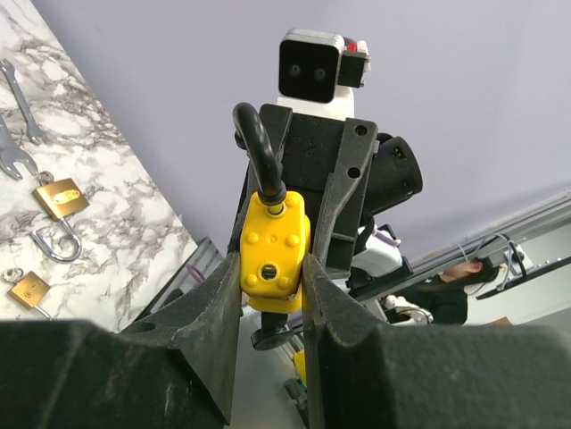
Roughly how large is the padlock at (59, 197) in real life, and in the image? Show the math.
Actual span ≈ 5.3 cm
Edge pixels: (49, 183), (72, 214)
Apparent span = sqrt((72 - 49)^2 + (214 - 183)^2) = 39 px
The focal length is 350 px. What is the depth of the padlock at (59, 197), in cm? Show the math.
Distance = focal length * actual span / apparent span = 350 * 5.3 / 39 = 47.6 cm
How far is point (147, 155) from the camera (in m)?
0.79
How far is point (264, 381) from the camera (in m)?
0.79
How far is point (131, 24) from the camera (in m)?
0.69
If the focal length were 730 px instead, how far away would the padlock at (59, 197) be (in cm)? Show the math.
Distance = focal length * actual span / apparent span = 730 * 5.3 / 39 = 99.2 cm
